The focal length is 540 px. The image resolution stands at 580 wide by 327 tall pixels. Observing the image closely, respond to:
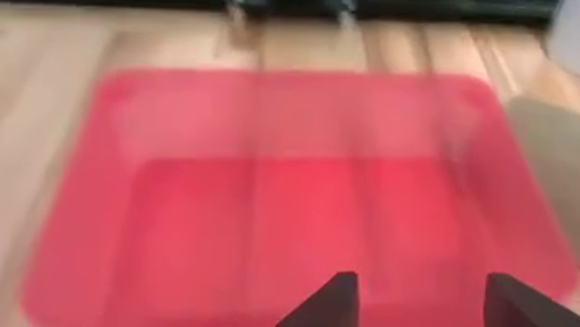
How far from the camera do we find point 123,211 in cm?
36.0

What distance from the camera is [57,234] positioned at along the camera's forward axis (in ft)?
0.884

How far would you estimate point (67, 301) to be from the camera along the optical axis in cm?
26.2

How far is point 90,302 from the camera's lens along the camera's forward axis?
0.962 feet

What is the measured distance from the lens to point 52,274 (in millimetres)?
256

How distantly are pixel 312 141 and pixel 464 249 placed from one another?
135 millimetres

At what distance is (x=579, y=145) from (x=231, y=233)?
24.5 cm

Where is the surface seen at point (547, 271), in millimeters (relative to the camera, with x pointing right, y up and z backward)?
(132, -55, -255)

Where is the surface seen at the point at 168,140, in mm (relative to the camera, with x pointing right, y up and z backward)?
(-82, 15, -392)

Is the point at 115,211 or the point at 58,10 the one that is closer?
the point at 115,211

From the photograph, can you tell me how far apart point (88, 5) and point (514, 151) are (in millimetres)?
436

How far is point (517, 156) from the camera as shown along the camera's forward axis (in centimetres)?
30.5

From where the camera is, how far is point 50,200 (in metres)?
0.374

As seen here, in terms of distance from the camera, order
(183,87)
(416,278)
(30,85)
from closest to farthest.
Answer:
(416,278) → (183,87) → (30,85)

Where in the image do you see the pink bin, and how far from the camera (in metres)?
(299, 201), 0.371 metres

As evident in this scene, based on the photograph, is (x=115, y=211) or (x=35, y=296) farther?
(x=115, y=211)

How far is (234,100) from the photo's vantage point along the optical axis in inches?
14.85

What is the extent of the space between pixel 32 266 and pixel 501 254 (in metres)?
0.256
